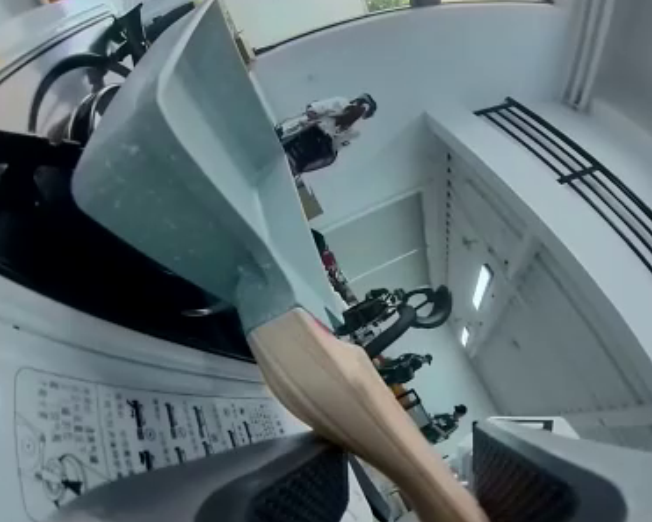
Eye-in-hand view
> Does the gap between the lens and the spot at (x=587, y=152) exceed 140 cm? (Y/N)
Y
